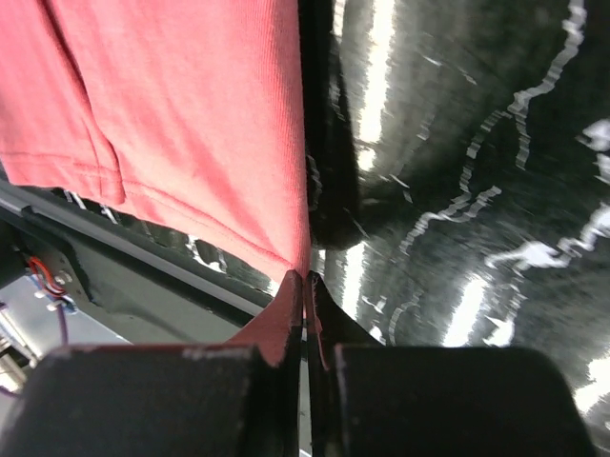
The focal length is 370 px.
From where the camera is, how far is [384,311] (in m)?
0.167

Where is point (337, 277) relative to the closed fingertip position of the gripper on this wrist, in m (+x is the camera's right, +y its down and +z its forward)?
(0.015, 0.001, 0.021)

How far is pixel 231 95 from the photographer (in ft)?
0.438

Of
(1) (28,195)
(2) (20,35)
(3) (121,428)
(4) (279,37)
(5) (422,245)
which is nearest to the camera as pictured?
(3) (121,428)

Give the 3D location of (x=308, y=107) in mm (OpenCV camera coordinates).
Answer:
(0, -44, 130)

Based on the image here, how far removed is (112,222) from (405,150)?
0.703 feet

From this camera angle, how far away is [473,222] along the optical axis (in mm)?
122

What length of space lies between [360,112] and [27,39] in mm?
178

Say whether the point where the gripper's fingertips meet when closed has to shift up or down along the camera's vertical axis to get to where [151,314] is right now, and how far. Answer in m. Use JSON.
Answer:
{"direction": "down", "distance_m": 0.048}

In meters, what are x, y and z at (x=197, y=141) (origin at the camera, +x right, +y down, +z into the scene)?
(-0.047, -0.039, 0.157)

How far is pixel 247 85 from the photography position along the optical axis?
0.416 ft

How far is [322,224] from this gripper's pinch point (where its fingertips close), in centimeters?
2.5

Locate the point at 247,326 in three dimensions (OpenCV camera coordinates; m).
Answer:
(-0.015, 0.023, 0.093)

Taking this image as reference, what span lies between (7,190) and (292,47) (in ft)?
1.163

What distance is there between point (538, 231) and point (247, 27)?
0.109 m

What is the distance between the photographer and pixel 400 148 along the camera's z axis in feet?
0.398

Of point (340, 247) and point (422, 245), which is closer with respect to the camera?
point (422, 245)

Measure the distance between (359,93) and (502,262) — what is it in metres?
0.073

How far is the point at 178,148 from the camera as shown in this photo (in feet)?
0.544

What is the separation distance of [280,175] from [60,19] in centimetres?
12.8

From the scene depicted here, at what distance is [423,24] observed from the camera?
0.099 m

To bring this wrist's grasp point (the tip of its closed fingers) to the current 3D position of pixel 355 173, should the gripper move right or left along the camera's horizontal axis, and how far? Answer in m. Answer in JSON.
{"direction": "right", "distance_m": 0.019}

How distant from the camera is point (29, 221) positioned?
1.091 ft

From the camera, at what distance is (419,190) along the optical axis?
4.97 inches

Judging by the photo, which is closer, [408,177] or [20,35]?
[408,177]

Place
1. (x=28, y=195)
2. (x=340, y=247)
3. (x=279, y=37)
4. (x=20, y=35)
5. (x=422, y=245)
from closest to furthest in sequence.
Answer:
(x=279, y=37), (x=422, y=245), (x=340, y=247), (x=20, y=35), (x=28, y=195)
